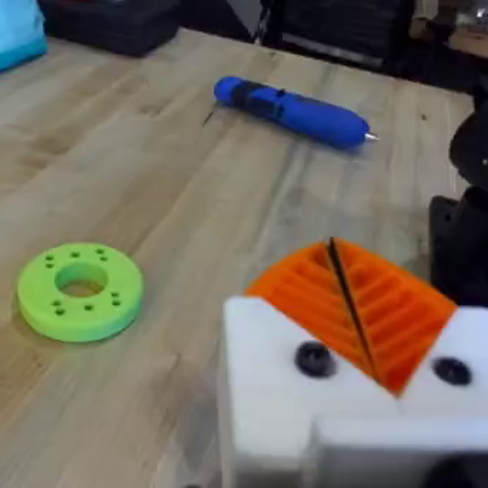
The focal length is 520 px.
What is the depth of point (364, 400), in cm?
9.8
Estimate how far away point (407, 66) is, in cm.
162.7
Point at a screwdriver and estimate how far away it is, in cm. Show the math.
Position in the image: (293, 113)
Edge pixels: (214, 86), (370, 138)
Size in pixels = sqrt((370 - 214)**2 + (138 - 86)**2) = 164 px
Actual size ~ 20.9 cm
Depth = focal length * actual size / size in pixels = 520 * 20.9 / 164 = 66.3 cm
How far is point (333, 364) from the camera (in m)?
0.11
